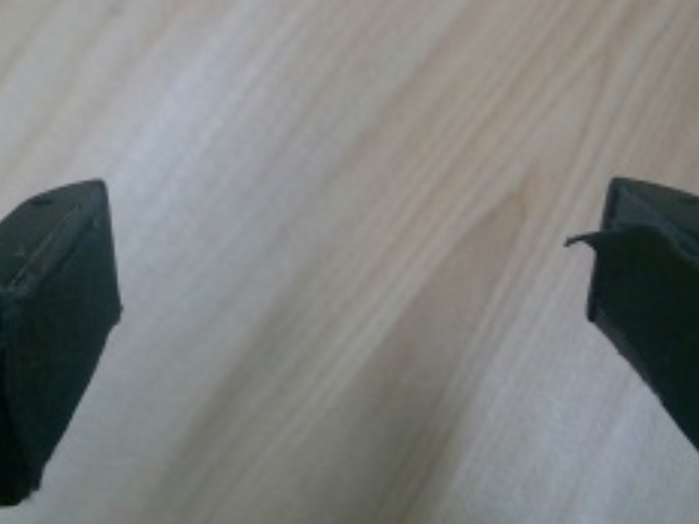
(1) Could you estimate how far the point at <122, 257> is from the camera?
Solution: approximately 140 millimetres
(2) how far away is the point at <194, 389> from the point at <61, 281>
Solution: approximately 54 millimetres
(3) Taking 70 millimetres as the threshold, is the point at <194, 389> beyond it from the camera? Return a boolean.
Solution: true
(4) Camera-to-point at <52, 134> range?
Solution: approximately 149 millimetres
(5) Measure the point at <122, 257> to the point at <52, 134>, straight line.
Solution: approximately 37 millimetres
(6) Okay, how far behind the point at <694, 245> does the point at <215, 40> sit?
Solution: approximately 81 millimetres
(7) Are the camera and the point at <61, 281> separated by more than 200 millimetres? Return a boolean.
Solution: false
